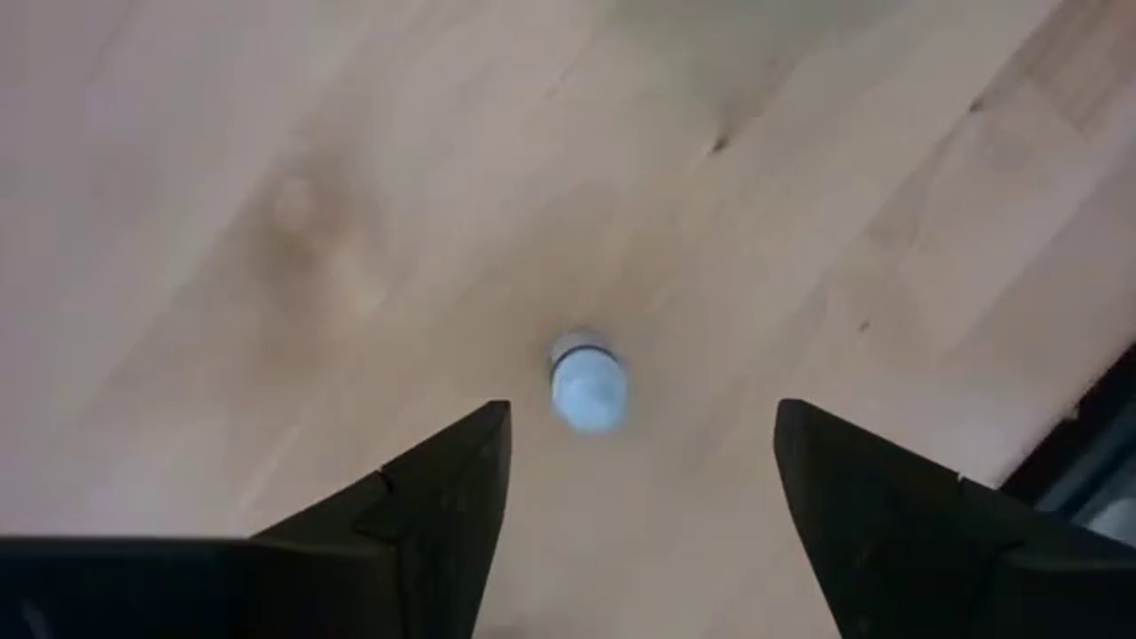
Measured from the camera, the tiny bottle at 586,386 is 14cm away.
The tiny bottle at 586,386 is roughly 2cm across.
